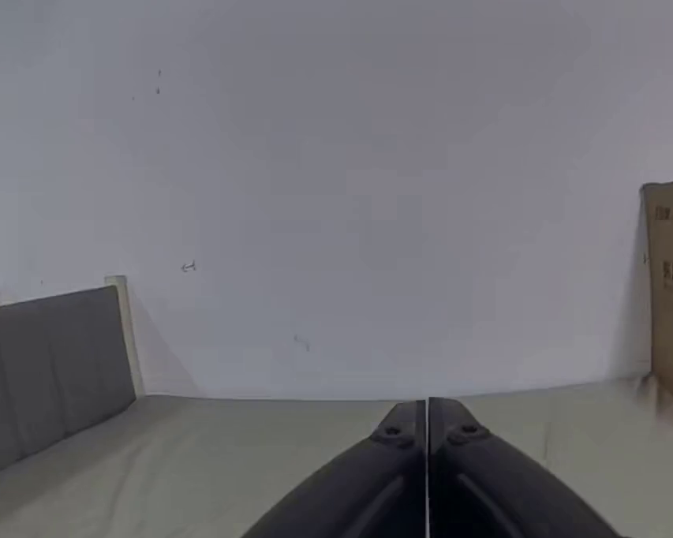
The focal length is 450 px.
In this image, which is closer: point (578, 120) or point (92, 358)?
Answer:
point (578, 120)
In this image, which is closer: point (558, 472) or point (475, 89)?
Answer:
point (558, 472)
What's the depth of point (668, 36) in this frame?
Answer:
851 mm
What's the camera depth reading for point (606, 29)?
Answer:
905 mm
What's the distance to point (444, 205) from the camera position?
Answer:
1083 mm
